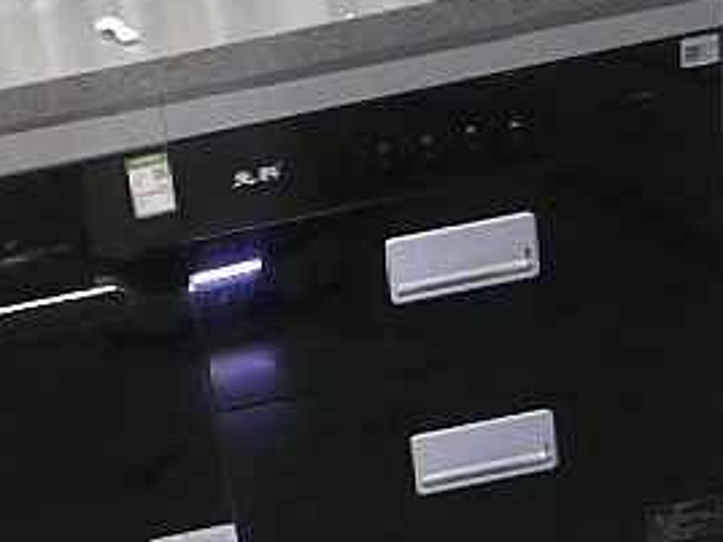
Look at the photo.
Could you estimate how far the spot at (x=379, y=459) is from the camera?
Approx. 1.56m.
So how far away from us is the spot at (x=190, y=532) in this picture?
Approx. 1.52m.
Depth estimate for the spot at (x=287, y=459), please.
Approx. 1.53m.
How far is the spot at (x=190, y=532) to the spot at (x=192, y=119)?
Approx. 0.48m.
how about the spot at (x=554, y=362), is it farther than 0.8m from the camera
Yes.
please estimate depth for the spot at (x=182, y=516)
Approx. 1.52m.
